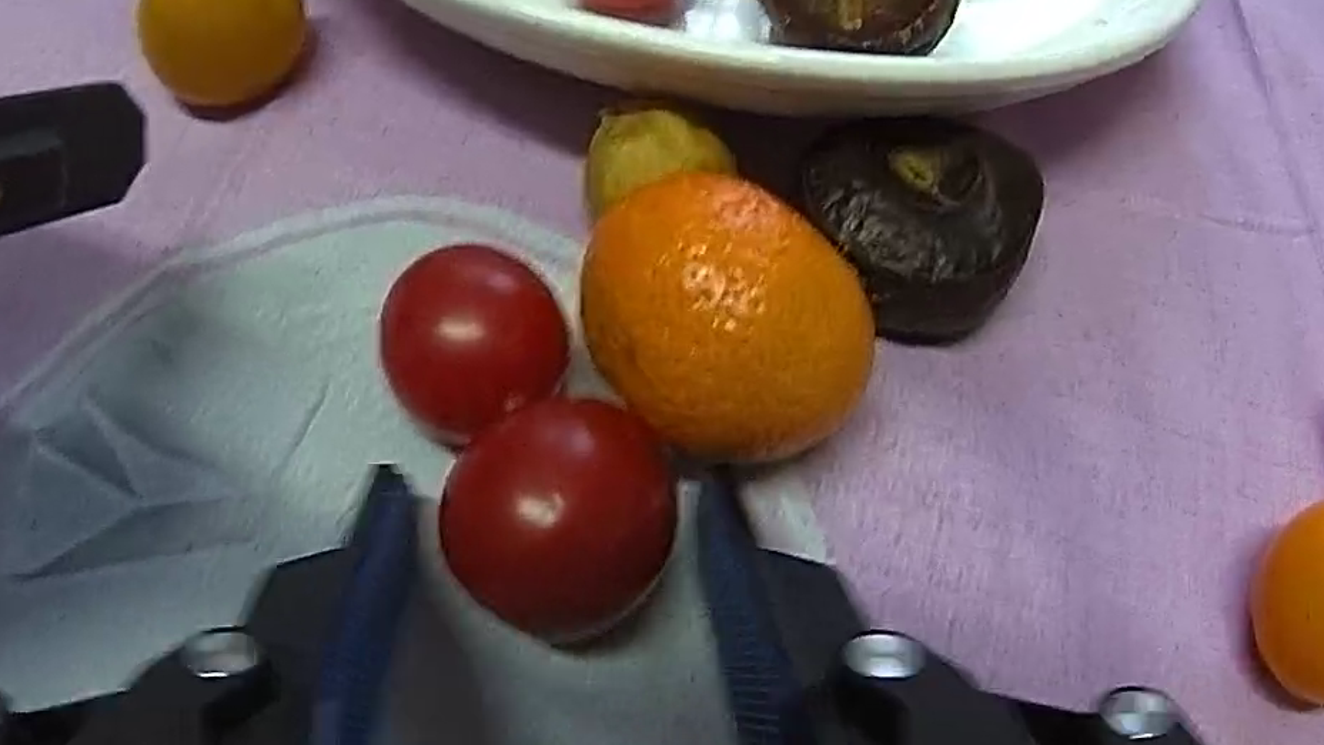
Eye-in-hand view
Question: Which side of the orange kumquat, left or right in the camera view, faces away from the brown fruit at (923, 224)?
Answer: left

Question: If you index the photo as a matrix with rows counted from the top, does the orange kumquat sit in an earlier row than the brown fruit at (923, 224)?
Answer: yes

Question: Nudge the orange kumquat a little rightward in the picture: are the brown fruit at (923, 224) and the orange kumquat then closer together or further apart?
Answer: closer together

